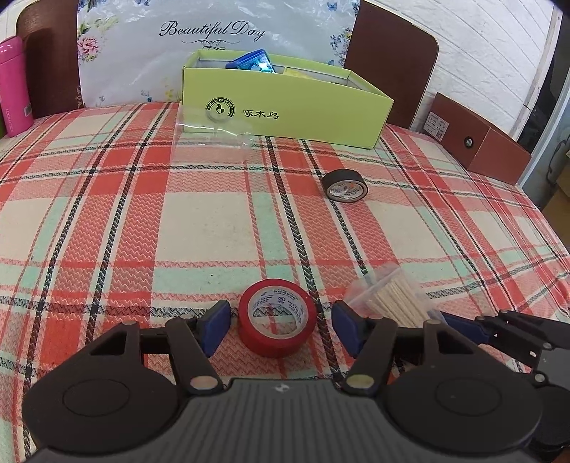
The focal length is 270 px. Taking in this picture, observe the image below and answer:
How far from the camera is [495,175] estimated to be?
463 millimetres

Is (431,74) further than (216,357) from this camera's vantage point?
Yes

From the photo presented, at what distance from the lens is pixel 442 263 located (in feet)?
0.785

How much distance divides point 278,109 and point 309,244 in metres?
0.188

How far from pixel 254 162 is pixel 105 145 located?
19.0cm

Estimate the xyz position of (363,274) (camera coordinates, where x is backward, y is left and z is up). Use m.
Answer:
(-0.206, -0.067, -0.027)

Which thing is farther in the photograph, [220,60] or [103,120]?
[220,60]

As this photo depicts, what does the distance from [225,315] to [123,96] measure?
447 millimetres

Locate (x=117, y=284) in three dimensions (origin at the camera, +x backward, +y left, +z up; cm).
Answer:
(-15.6, 11.3, -3.0)

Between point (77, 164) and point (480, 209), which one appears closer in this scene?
point (77, 164)

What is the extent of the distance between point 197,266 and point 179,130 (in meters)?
0.207

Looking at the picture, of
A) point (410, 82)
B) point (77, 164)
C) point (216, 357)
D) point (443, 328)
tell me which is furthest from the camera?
point (410, 82)

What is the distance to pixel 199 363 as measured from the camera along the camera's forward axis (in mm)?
68

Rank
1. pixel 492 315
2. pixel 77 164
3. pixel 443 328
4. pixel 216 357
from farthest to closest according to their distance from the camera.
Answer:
pixel 77 164
pixel 492 315
pixel 216 357
pixel 443 328

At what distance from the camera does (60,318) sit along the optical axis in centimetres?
12.6

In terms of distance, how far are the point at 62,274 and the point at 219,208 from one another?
145 millimetres

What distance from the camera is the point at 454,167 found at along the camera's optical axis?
425 millimetres

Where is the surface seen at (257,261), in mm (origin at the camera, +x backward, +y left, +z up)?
(-195, 18, -15)

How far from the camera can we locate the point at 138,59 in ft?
1.033

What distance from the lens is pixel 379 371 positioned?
6.4 cm

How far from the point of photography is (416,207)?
0.983 feet

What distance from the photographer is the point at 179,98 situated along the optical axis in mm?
392

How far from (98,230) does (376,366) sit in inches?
8.53
